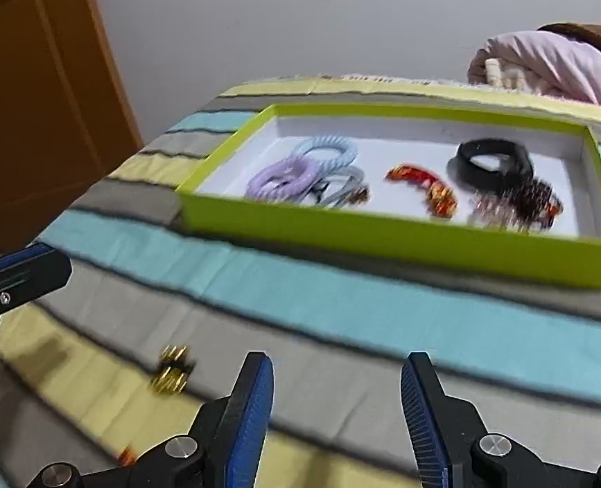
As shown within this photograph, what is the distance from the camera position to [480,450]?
0.071 m

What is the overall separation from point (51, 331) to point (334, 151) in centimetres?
26.1

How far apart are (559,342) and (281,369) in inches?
5.46

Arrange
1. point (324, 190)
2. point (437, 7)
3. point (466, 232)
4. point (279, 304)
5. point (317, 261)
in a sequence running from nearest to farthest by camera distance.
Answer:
point (466, 232) < point (279, 304) < point (317, 261) < point (324, 190) < point (437, 7)

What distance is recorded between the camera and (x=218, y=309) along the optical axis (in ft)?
0.789

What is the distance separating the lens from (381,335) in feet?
0.671

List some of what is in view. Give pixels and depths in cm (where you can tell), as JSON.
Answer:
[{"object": "lime-green cardboard tray", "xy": [393, 232], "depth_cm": 22.7}, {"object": "small gold ornament", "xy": [172, 370], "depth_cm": 20.4}, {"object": "striped blanket", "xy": [545, 341], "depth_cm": 17.9}, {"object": "dark red beaded bracelet", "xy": [528, 203]}]

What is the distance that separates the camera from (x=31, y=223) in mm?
1272

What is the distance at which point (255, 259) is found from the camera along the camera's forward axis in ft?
0.877

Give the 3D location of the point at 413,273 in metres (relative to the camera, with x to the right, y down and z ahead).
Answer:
(0.063, 0.017, 0.232)

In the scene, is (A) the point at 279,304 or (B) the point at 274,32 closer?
(A) the point at 279,304

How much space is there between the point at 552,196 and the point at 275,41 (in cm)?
118.9

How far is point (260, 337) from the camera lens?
0.719ft

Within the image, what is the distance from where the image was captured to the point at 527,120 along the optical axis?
29.3 cm

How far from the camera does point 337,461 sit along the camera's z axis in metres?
0.159

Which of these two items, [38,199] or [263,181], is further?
[38,199]

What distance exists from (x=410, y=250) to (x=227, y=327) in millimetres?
110

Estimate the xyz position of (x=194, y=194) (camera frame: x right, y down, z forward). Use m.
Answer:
(-0.071, -0.033, 0.278)
